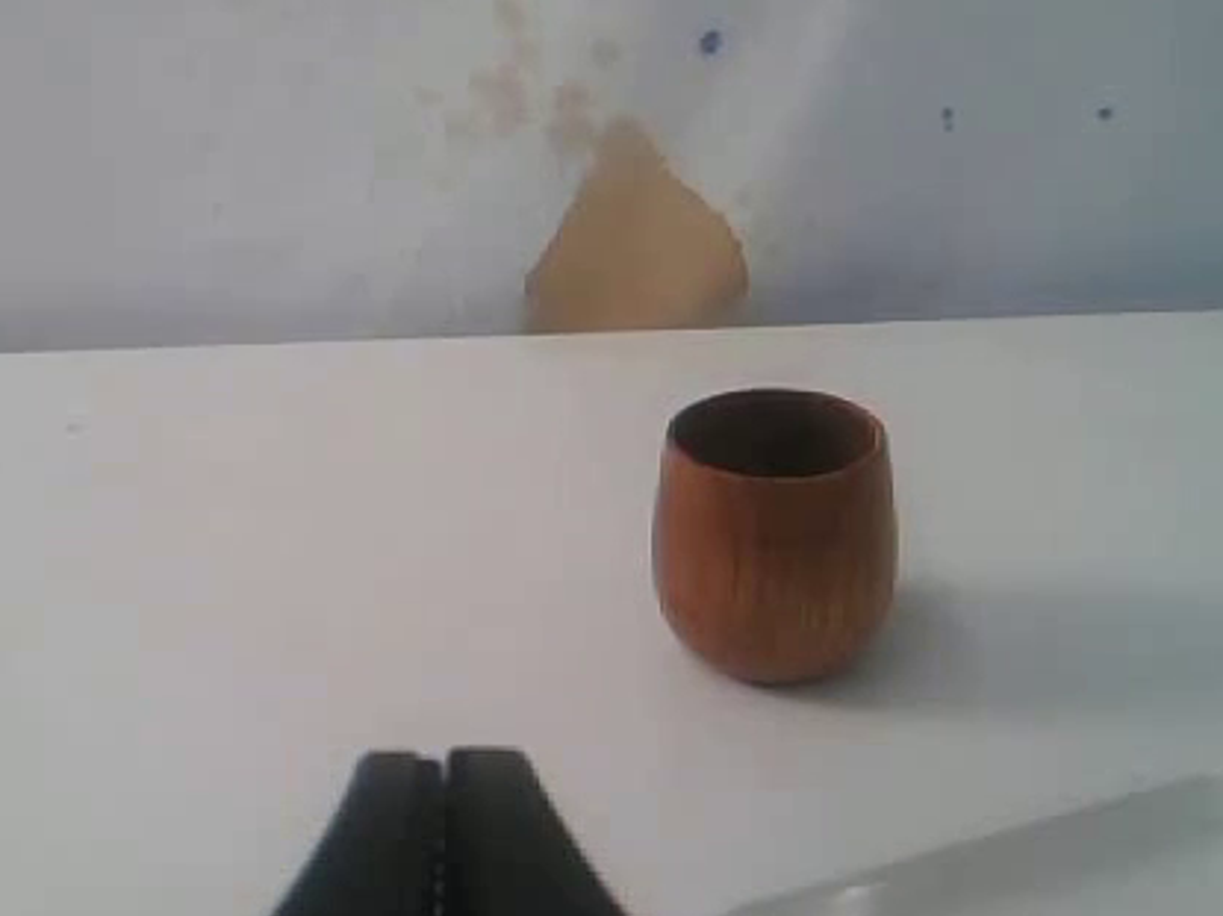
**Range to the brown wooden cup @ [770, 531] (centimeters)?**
41.4

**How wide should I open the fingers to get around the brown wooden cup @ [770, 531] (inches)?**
2.7

